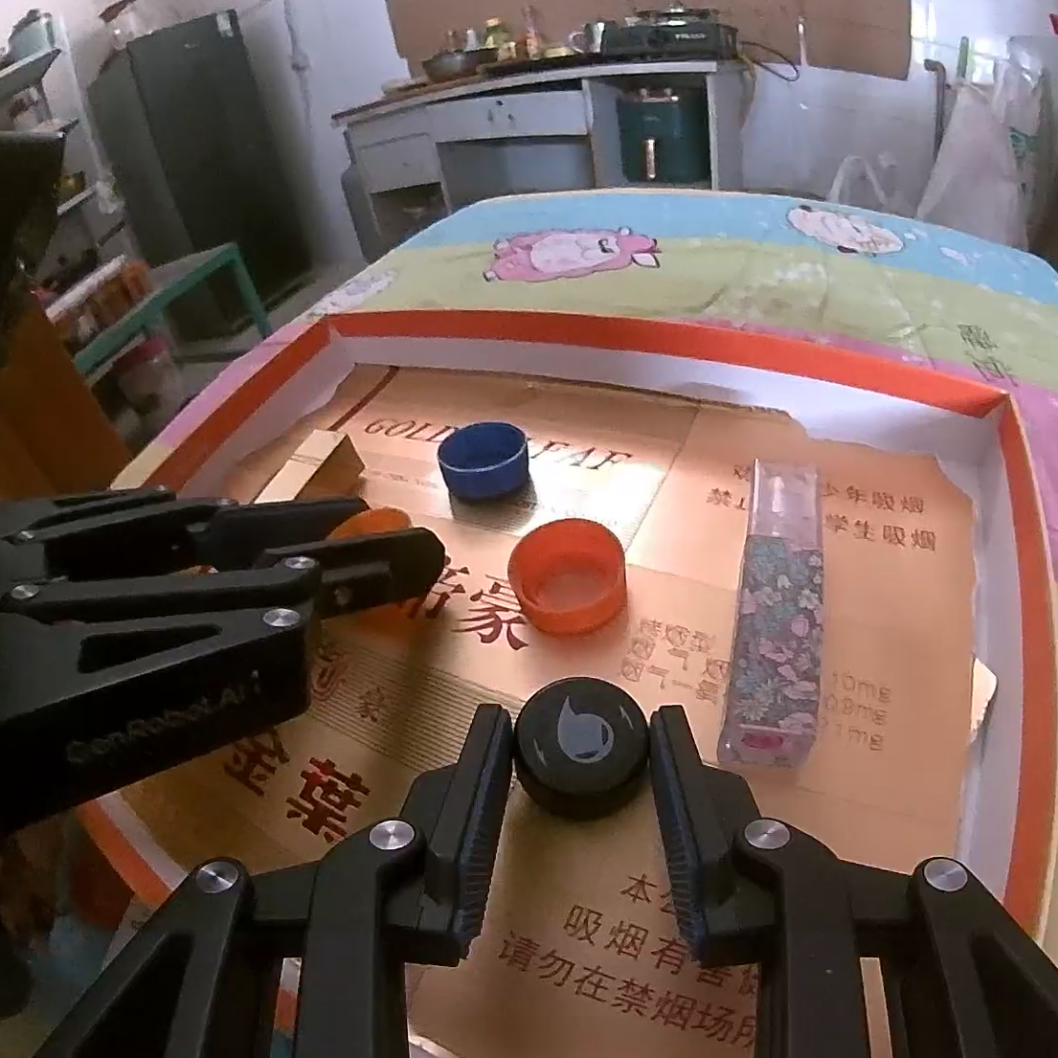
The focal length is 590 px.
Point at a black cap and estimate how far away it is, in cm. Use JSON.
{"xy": [582, 735], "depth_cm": 11.9}
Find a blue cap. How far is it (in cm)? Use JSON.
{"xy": [502, 460], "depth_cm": 20.0}
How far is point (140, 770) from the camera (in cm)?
6.6
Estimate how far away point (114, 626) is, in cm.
7.3
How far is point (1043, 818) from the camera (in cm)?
8.1
